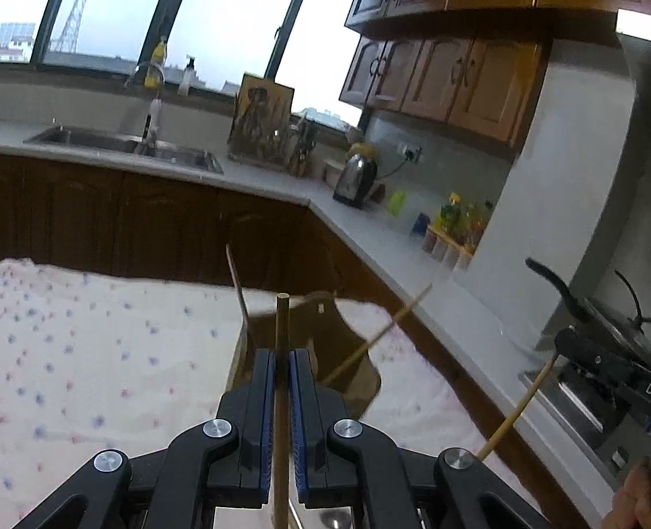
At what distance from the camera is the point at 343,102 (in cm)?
170.1

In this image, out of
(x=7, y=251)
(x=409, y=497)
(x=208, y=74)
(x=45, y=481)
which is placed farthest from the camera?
(x=208, y=74)

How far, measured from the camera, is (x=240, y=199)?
1.16 meters

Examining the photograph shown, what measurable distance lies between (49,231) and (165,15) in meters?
1.19

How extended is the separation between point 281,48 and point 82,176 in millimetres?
1141

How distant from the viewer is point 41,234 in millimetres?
973

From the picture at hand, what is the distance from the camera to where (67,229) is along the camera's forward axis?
100.0 centimetres

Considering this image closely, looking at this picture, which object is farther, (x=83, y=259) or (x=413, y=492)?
(x=83, y=259)

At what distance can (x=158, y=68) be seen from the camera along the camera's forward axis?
1.38 meters

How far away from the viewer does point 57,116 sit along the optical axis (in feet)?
4.18

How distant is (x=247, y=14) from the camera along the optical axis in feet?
4.71

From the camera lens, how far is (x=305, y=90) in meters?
1.66

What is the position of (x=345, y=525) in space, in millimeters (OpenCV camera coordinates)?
(31, 269, 303)

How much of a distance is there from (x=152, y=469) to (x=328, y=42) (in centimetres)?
192.6

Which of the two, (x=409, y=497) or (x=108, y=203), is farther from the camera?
(x=108, y=203)

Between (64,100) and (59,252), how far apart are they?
860mm

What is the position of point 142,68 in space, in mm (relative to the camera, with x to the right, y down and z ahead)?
(-839, -940, 1362)

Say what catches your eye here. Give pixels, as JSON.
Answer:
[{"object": "cloth-covered table", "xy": [75, 371]}, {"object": "wooden holder", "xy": [334, 336]}, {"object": "sink", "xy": [127, 143]}, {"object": "chopstick", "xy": [281, 428]}]
